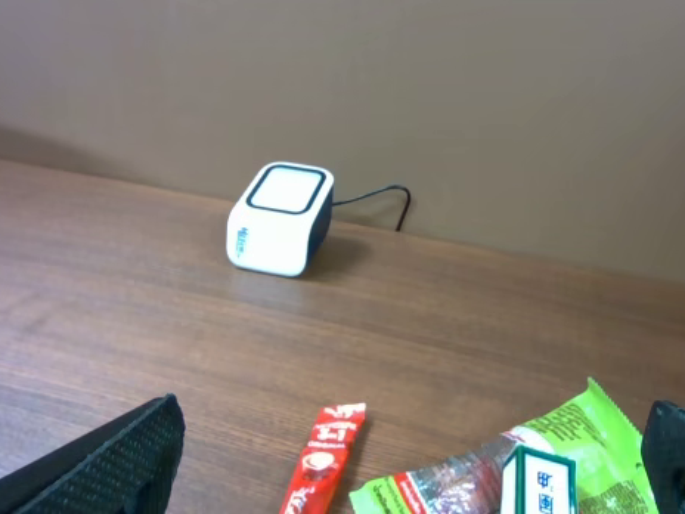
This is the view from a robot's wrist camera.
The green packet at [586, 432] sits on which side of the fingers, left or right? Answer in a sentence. Relative to the gripper, the green packet at [586, 432] is on the right.
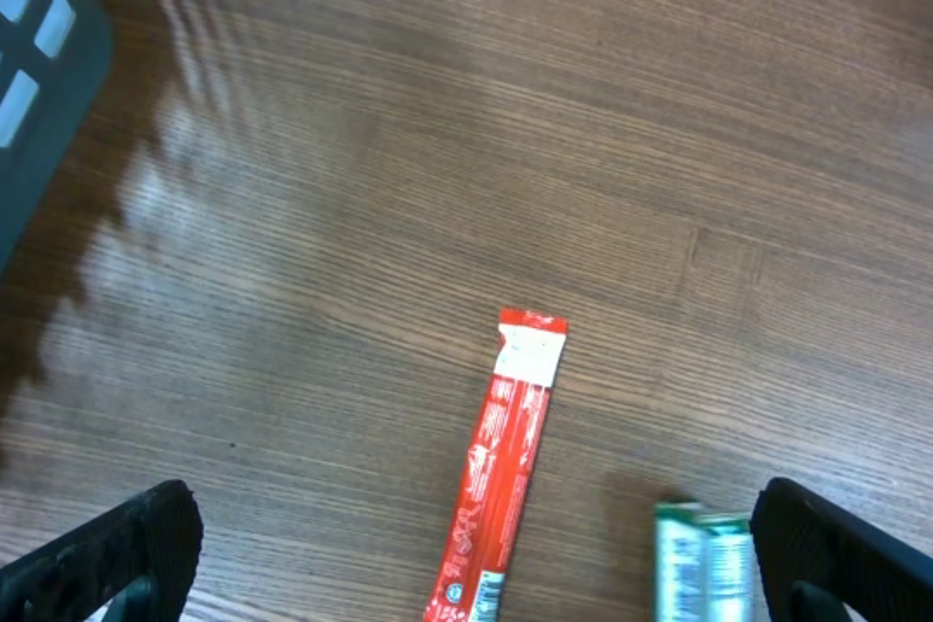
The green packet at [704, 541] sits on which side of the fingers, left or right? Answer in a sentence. Relative to the gripper, the green packet at [704, 541] is on the right.
